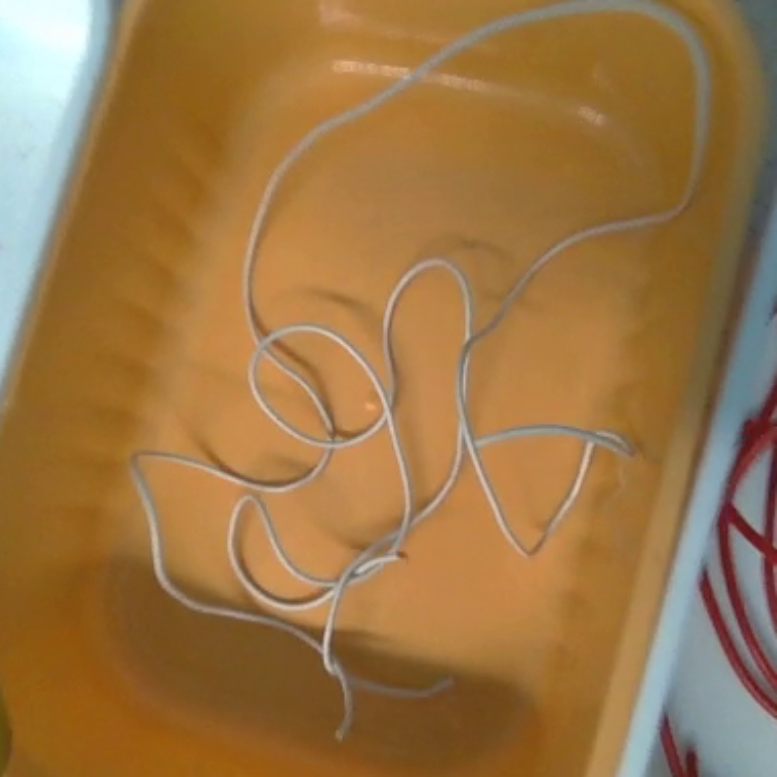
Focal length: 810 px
To grasp the orange plastic tub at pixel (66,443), the jaws have to slide left.
In the gripper's forward direction, the gap from the tips to the orange plastic tub measures 5 inches.
